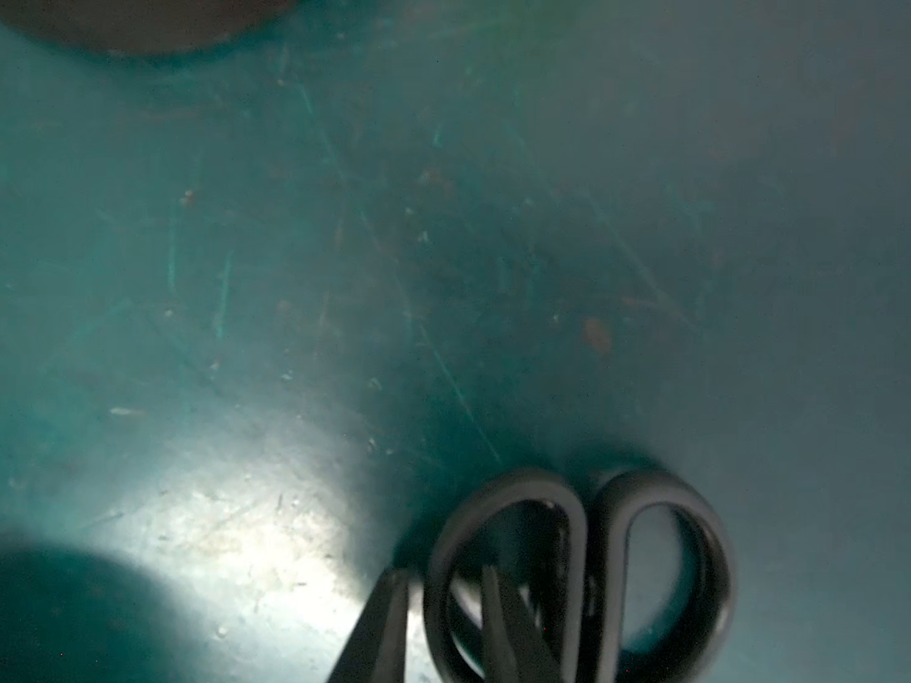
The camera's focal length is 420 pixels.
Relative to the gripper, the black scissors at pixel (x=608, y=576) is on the right.
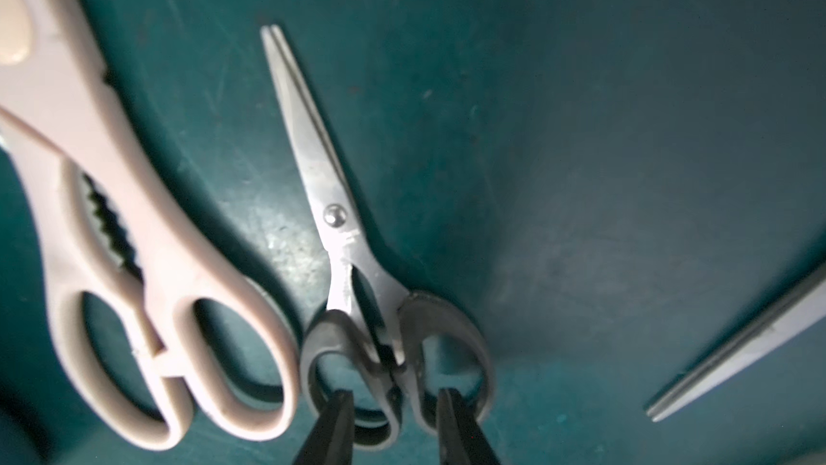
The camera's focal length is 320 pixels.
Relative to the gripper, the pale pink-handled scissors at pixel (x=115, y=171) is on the left.
